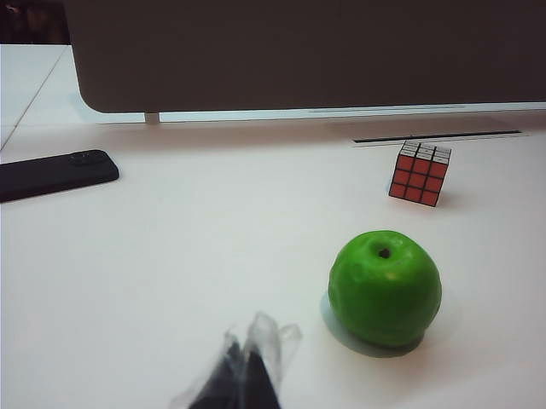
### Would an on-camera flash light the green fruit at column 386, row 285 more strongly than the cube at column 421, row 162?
yes

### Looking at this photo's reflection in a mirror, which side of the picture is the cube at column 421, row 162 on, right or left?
left

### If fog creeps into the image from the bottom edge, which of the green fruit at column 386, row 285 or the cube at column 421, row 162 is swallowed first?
the green fruit

